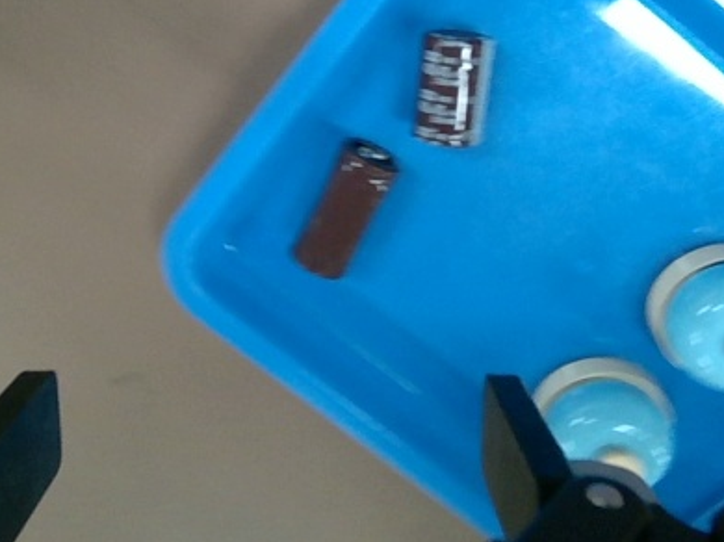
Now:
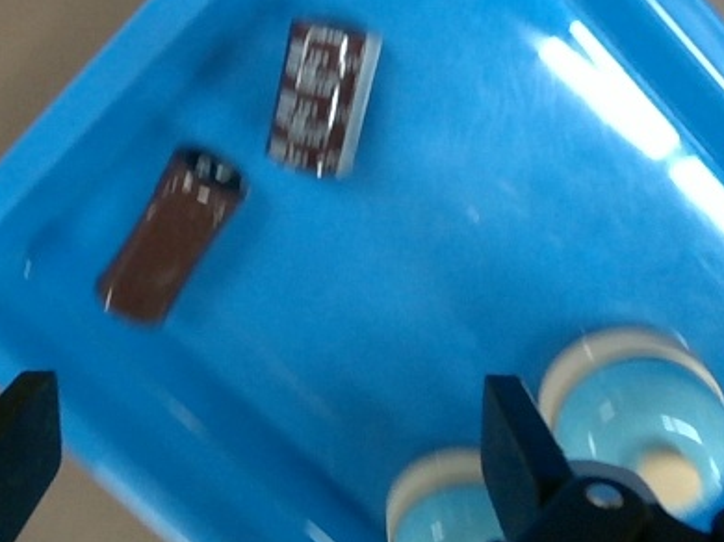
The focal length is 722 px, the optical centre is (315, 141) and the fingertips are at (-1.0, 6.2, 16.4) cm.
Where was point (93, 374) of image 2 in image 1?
[291, 320]
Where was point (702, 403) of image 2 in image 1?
out of view
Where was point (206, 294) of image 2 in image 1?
[374, 249]
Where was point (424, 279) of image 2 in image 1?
[544, 219]
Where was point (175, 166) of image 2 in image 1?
[342, 153]
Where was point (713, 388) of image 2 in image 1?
out of view
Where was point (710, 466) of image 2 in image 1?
out of view
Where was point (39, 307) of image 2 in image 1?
[244, 274]
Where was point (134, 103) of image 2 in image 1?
[307, 114]
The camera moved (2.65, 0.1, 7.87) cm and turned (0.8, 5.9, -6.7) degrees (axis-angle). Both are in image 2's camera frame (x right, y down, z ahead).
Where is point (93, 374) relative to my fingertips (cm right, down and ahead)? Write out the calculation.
In image 1: (291, 320)
Lens distortion: small
Corrected for the turn = (291, 320) rotated by (-0.8, -5.9, 6.7) degrees = (194, 324)
Shift in x = 194 - 93 = 101 px
Pixels from centre = 194 - 315 = -121 px
Depth = (focal length · move right - pixels from centre · move ahead) / shift = (722 · 2.65 - (-121) · 7.87) / 101 = (1913.3 - (-952.27)) / 101 = 2865.57 / 101 = 28.4 cm
Right of the camera = (x - centre x) · depth / focal length = (93 - 315) · 28.4 / 722 = -8.7 cm
Down from the camera = (y - centre y) · depth / focal length = (374 - 141) · 28.4 / 722 = 9.2 cm
Offset = (right, down, depth) - fingertips = (-8.7, 9.2, 28.4) - (-1.0, 6.2, 16.4) = (-7.7, 3.0, 12.0) cm
Between the fingers? no
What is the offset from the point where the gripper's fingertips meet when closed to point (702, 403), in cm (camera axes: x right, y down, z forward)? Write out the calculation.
In image 1: out of view, so can't triangulate
Depth by eye ≈ 24.4 cm
Right of the camera ≈ 13.2 cm
Down from the camera ≈ 9.0 cm
Offset = (right, down, depth) - fingertips = (13.2, 9.0, 24.4) - (-1.0, 6.2, 16.4) = (14.2, 2.8, 8.0) cm
Between the fingers? no
